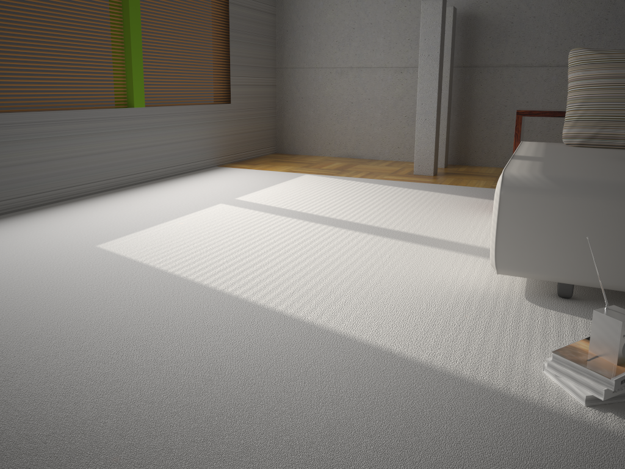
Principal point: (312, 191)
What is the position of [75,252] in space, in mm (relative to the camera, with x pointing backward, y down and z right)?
(-2789, 316, -1223)

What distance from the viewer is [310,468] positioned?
1.22 meters

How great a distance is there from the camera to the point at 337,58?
21.4ft

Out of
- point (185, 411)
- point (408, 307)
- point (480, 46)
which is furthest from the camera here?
point (480, 46)

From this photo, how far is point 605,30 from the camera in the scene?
536cm

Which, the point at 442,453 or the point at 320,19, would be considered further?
the point at 320,19

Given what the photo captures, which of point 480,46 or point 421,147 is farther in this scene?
point 480,46

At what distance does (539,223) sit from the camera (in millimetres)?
2142

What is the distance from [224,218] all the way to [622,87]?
254 cm

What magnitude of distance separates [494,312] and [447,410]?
2.42 feet

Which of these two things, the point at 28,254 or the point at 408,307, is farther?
the point at 28,254

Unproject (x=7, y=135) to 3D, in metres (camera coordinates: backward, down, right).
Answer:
(-3.56, -0.37, -2.01)

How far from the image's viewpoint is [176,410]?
4.72 feet

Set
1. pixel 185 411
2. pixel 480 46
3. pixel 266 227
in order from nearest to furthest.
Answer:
pixel 185 411 → pixel 266 227 → pixel 480 46

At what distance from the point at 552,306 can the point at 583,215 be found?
384mm

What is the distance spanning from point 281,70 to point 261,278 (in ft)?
15.8

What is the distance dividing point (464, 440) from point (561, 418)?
30 centimetres

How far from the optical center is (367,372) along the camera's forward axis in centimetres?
164

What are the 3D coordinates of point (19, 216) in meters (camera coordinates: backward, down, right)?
(-3.54, 0.17, -1.92)

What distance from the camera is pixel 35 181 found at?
3776mm

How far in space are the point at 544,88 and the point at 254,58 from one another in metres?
3.24

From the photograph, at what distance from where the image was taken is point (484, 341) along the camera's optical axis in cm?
186

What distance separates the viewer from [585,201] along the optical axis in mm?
2062
